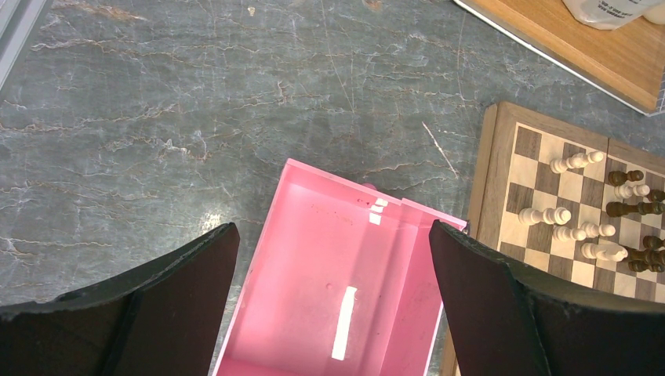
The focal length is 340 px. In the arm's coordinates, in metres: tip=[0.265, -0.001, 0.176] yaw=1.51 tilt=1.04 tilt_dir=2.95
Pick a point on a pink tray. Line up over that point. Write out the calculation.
Pink tray: pixel (338, 312)
Going straight down, the gripper lands at: (293, 234)
Gap right in the image ≈ 0.042 m
Gap up in the image ≈ -0.071 m
Image right, in the arm's axes = (cos(yaw), sin(yaw)) = (cos(1.51), sin(1.51)) = (0.061, 0.998)
Image up, in the arm's axes = (-sin(yaw), cos(yaw)) = (-0.998, 0.061)
Move = gap right × image right + gap up × image up = 0.042 × (0.061, 0.998) + (-0.071) × (-0.998, 0.061) = (0.073, 0.038) m
Target = tip + move = (0.265, -0.001) + (0.073, 0.038) = (0.338, 0.037) m
Distance to move = √(0.073² + 0.038²) = 0.082 m
Lined up before moving (within 0.02 m)? 0.082 ≥ 0.02, so no
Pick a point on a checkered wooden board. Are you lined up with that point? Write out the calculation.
Checkered wooden board: pixel (575, 189)
Going straight down, the gripper lands at: (293, 234)
Gap right in the image ≈ 0.299 m
Gap up in the image ≈ 0.048 m
Image right, in the arm's axes = (cos(yaw), sin(yaw)) = (cos(1.51), sin(1.51)) = (0.061, 0.998)
Image up, in the arm's axes = (-sin(yaw), cos(yaw)) = (-0.998, 0.061)
Move = gap right × image right + gap up × image up = 0.299 × (0.061, 0.998) + 0.048 × (-0.998, 0.061) = (-0.030, 0.301) m
Target = tip + move = (0.265, -0.001) + (-0.030, 0.301) = (0.235, 0.300) m
Distance to move = √((-0.030)² + 0.301²) = 0.302 m
Lined up (within 0.02 m)? 0.302 ≥ 0.02, so no
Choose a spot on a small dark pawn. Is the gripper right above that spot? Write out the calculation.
Small dark pawn: pixel (617, 176)
Going straight down, the gripper lands at: (293, 234)
Gap right in the image ≈ 0.353 m
Gap up in the image ≈ 0.065 m
Image right, in the arm's axes = (cos(yaw), sin(yaw)) = (cos(1.51), sin(1.51)) = (0.061, 0.998)
Image up, in the arm's axes = (-sin(yaw), cos(yaw)) = (-0.998, 0.061)
Move = gap right × image right + gap up × image up = 0.353 × (0.061, 0.998) + 0.065 × (-0.998, 0.061) = (-0.043, 0.356) m
Target = tip + move = (0.265, -0.001) + (-0.043, 0.356) = (0.222, 0.355) m
Distance to move = √((-0.043)² + 0.356²) = 0.359 m
Lined up (within 0.02 m)? 0.359 ≥ 0.02, so no
